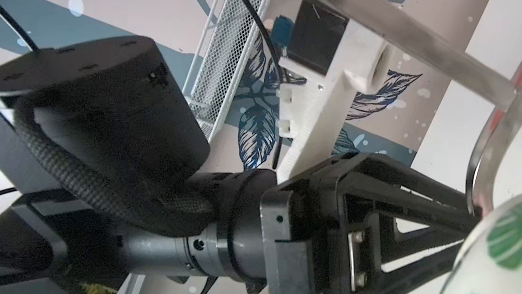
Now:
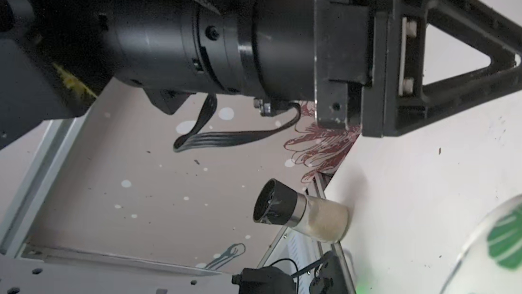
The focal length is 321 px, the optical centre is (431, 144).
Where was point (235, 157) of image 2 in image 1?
hidden
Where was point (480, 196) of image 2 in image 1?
out of view
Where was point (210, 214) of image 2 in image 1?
out of view
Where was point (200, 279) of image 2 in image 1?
out of view
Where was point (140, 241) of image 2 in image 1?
out of view
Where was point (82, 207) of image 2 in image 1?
out of view
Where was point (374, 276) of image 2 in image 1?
out of view
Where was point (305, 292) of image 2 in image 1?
out of view
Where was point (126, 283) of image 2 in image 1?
out of view
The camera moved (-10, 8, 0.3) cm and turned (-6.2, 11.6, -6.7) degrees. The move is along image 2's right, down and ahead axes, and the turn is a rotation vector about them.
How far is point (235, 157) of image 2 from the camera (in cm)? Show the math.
In image 1: hidden, so can't triangulate
Depth by eye ≈ 59.6 cm
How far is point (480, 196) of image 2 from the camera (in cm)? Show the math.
In image 1: out of view, so can't triangulate
Depth by eye ≈ 35.7 cm
